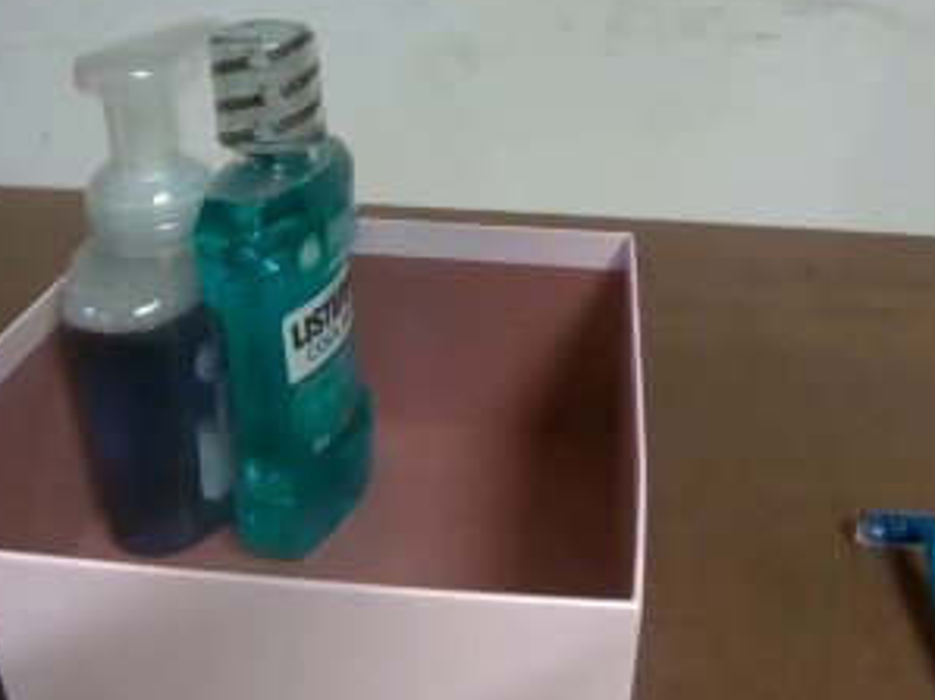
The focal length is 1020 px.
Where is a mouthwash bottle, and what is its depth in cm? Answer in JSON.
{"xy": [277, 215], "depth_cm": 30.1}
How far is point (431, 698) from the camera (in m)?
0.230
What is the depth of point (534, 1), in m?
0.574
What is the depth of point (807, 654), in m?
0.324
